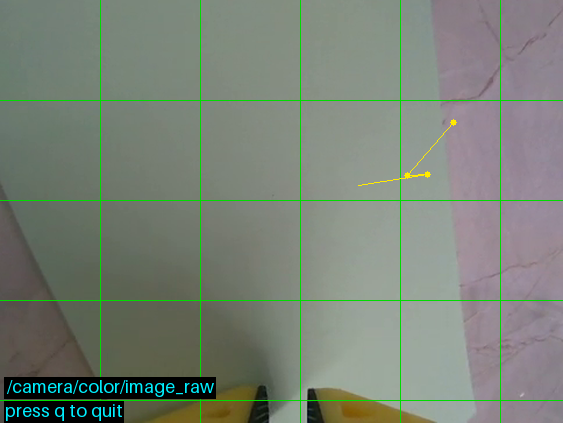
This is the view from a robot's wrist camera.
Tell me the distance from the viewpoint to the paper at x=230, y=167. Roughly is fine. 3 in
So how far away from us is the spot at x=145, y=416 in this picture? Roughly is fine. 3 in
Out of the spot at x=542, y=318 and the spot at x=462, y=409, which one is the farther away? the spot at x=542, y=318
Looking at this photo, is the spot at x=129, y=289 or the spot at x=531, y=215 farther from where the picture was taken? the spot at x=531, y=215
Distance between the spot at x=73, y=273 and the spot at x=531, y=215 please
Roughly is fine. 6 in
